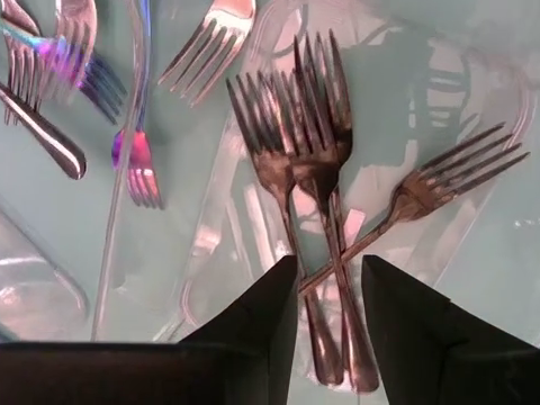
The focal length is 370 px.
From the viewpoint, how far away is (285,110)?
0.193 meters

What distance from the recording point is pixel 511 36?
16.4 centimetres

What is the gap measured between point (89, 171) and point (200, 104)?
89 mm

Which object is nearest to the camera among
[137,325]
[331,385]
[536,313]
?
[536,313]

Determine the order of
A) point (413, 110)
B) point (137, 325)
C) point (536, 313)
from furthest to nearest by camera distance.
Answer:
point (137, 325)
point (536, 313)
point (413, 110)

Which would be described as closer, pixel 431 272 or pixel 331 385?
pixel 431 272

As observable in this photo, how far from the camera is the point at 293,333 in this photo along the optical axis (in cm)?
8.8

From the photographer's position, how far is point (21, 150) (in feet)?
0.802

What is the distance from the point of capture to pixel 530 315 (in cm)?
20.6

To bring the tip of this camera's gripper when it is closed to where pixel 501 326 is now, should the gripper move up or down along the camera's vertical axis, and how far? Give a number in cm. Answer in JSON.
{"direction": "down", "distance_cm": 5.6}

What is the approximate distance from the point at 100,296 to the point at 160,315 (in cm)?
4.6

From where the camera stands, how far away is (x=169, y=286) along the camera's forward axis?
25.5cm

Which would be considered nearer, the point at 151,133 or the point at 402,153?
the point at 402,153

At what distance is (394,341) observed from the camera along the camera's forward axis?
0.253 ft

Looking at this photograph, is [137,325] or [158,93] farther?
[137,325]

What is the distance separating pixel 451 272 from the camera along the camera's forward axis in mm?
208

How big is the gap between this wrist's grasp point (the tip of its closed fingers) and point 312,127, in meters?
0.102

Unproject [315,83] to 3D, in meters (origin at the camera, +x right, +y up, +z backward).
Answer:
(0.024, 0.061, -0.186)

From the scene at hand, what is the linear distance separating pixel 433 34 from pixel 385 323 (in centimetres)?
15.0

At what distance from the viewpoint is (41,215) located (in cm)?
25.8

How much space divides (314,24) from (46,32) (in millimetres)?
151

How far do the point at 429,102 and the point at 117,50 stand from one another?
0.171 m

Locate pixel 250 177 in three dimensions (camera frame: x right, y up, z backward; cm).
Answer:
(-1.1, 1.5, -21.5)

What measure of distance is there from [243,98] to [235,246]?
91 mm

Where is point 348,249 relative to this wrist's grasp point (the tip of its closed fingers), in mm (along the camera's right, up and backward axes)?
(29, -8, -106)

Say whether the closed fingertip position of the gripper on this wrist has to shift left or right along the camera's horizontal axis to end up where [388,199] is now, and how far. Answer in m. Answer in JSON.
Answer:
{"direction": "right", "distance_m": 0.049}

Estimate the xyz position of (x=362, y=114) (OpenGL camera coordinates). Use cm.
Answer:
(4.9, 4.6, -18.9)
